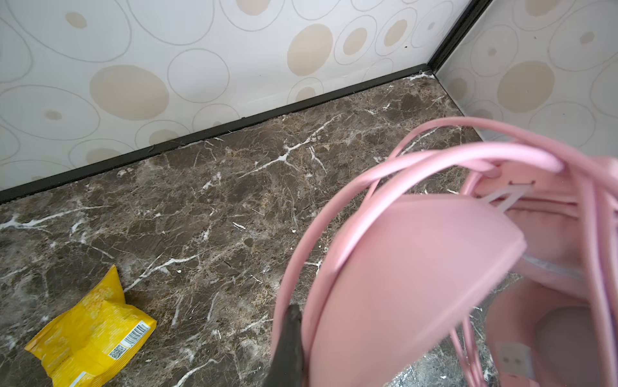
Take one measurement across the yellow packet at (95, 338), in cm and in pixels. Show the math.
Physical size ≈ 11.1 cm
Edge pixels: (69, 309), (121, 368)
Size in the image = √((121 - 69)² + (368 - 309)²) = 79 px
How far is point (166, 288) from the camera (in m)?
0.36
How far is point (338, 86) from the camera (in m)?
0.57
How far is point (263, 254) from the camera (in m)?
0.40
